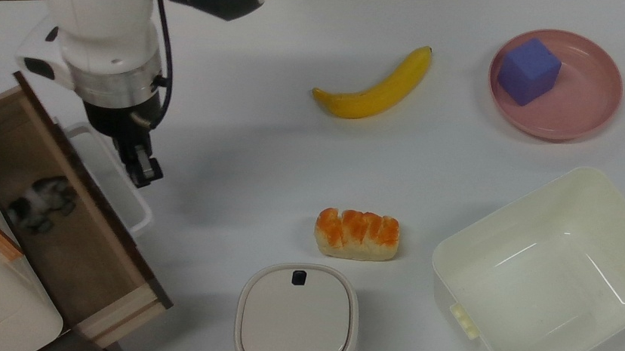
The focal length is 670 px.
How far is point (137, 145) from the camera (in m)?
0.713
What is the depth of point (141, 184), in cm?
81.2
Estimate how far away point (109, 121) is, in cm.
67.6
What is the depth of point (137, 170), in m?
0.735
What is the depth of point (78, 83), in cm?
62.9
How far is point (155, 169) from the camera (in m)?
0.734
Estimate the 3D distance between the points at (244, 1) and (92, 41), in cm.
14.0
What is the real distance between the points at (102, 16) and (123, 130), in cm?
15.4
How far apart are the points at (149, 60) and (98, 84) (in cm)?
5.2
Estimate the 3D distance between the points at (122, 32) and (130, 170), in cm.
23.3
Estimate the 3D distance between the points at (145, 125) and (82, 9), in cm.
16.7
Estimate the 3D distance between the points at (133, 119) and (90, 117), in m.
0.044
